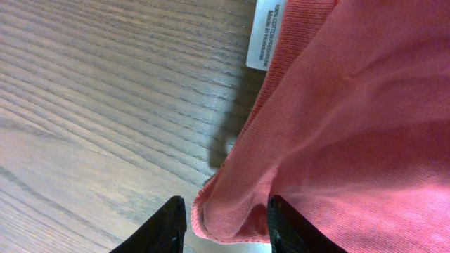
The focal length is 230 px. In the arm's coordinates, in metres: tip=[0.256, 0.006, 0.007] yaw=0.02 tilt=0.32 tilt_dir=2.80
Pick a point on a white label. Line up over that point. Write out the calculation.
White label: pixel (269, 11)
Going straight down, the gripper lands at: (228, 198)
Offset right in the image ≈ 0.011 m
Offset up in the image ≈ 0.076 m
Image right, in the arm's axes = (cos(yaw), sin(yaw)) = (cos(0.02), sin(0.02)) = (1.000, 0.020)
Image up, in the arm's axes = (-sin(yaw), cos(yaw)) = (-0.020, 1.000)
Move = offset right × image right + offset up × image up = 0.011 × (1.000, 0.020) + 0.076 × (-0.020, 1.000) = (0.009, 0.076) m
New position = tip + move = (0.256, 0.006) + (0.009, 0.076) = (0.265, 0.082) m
Distance to move = √(0.009² + 0.076²) = 0.077 m
Lined up before the move (within 0.02 m)? 0.077 ≥ 0.02, so no
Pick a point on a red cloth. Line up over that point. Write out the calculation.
Red cloth: pixel (341, 147)
Going straight down, the gripper lands at: (228, 198)
Offset right in the image ≈ 0.043 m
Offset up in the image ≈ 0.027 m
Image right, in the arm's axes = (cos(yaw), sin(yaw)) = (cos(0.02), sin(0.02)) = (1.000, 0.020)
Image up, in the arm's axes = (-sin(yaw), cos(yaw)) = (-0.020, 1.000)
Move = offset right × image right + offset up × image up = 0.043 × (1.000, 0.020) + 0.027 × (-0.020, 1.000) = (0.042, 0.028) m
New position = tip + move = (0.256, 0.006) + (0.042, 0.028) = (0.298, 0.034) m
Distance to move = √(0.042² + 0.028²) = 0.050 m
Lined up before the move (within 0.02 m)? 0.050 ≥ 0.02, so no
